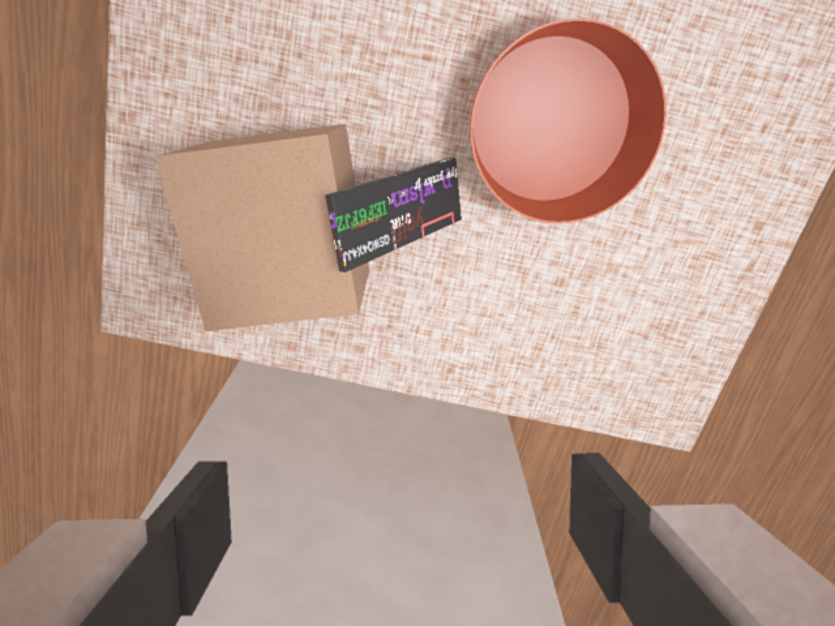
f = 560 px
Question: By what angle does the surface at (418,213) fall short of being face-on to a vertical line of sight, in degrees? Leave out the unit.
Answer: 52

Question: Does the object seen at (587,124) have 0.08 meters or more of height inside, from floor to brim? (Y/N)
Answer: N

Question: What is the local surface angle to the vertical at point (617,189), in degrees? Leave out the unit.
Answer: 4

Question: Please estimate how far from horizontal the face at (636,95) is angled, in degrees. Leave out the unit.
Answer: 82

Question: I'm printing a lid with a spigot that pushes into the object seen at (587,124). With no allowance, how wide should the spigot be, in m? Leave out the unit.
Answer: 0.13

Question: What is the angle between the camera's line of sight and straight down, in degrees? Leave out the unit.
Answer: 22

